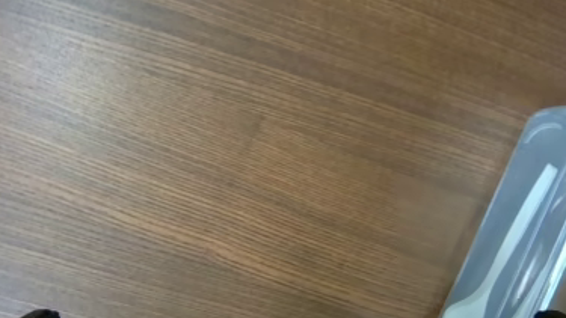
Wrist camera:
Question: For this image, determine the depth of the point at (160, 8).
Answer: 0.31 metres.

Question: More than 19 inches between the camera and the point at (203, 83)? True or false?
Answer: False.

